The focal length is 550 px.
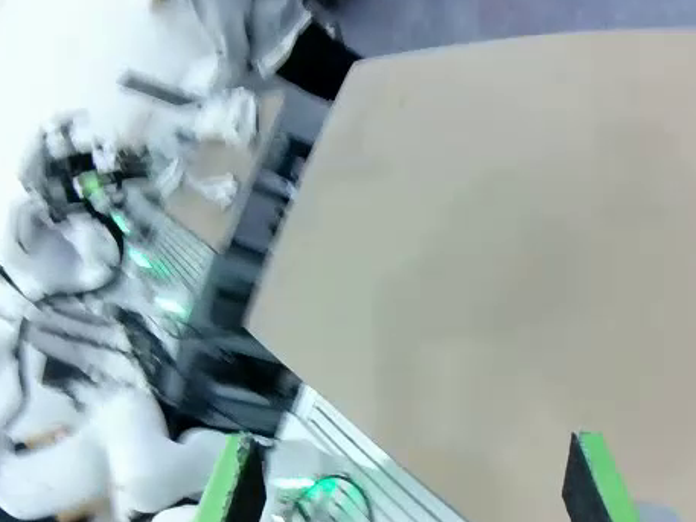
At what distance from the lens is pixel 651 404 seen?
16.32 inches

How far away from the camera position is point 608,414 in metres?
0.45

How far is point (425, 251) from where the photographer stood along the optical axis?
73.6 centimetres

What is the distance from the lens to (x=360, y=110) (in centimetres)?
102.4

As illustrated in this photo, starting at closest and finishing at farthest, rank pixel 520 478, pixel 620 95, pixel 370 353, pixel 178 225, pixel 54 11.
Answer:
1. pixel 520 478
2. pixel 620 95
3. pixel 370 353
4. pixel 178 225
5. pixel 54 11

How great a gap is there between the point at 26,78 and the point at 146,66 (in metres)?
0.92

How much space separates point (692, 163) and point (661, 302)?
0.14 metres

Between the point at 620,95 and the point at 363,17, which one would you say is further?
the point at 363,17

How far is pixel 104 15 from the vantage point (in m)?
3.46

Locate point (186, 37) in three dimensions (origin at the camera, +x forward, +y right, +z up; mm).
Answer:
(3877, -1261, 1716)

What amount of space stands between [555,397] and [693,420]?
14.8 centimetres

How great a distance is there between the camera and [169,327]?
1.92 meters

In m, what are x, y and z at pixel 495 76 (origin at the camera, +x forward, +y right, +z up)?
(0.732, 0.205, 0.264)

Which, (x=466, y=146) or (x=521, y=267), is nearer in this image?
(x=521, y=267)

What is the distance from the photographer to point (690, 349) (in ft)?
1.31

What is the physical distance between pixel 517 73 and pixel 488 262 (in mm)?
275

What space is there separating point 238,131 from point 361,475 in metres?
1.67

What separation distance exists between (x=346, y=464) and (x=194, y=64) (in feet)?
12.29

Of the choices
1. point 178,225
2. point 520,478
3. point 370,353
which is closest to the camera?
point 520,478

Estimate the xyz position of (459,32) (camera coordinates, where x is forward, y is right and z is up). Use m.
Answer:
(2.430, 0.509, 1.094)

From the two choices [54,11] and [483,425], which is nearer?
[483,425]

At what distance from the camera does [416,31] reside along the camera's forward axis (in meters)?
2.75

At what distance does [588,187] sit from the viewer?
0.55 meters
